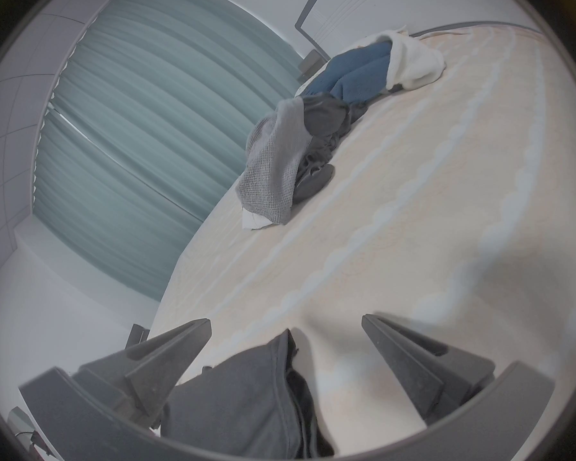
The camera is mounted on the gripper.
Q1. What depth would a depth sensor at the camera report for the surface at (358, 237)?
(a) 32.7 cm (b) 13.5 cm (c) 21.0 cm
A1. (b) 13.5 cm

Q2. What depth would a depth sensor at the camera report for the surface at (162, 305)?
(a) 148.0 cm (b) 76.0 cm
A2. (b) 76.0 cm

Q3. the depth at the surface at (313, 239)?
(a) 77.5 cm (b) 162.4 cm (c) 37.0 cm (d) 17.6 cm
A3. (d) 17.6 cm

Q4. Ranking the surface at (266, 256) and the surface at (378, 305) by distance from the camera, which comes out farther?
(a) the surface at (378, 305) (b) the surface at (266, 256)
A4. (b) the surface at (266, 256)

